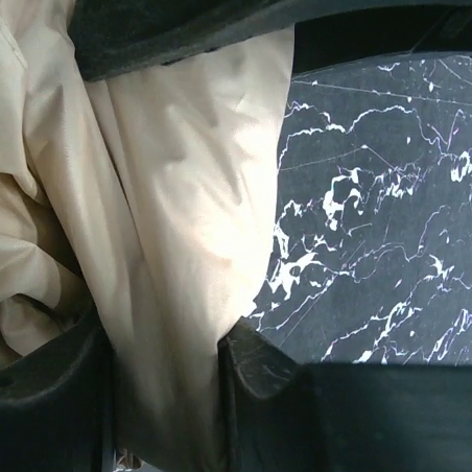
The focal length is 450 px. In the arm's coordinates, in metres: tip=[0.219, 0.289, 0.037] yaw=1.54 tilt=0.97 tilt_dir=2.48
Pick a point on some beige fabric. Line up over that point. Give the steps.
Beige fabric: at (50, 178)
Where the gripper would land: (124, 286)
Error right in the picture ≈ -0.049 m
Error up in the picture ≈ 0.040 m
Picture right, in the arm's axes = (cos(yaw), sin(yaw)) = (cos(1.54), sin(1.54)) = (0.031, 1.000)
Picture up, in the arm's axes = (-sin(yaw), cos(yaw)) = (-1.000, 0.031)
Move = error right * picture right + error up * picture up = -0.049 * (0.031, 1.000) + 0.040 * (-1.000, 0.031) = (-0.042, -0.048) m
Target = tip + move = (0.219, 0.289) + (-0.042, -0.048) = (0.177, 0.241) m
Length of the move = sqrt((-0.042)^2 + (-0.048)^2) = 0.064 m
Lined up already (within 0.02 m)? 0.064 >= 0.02, so no
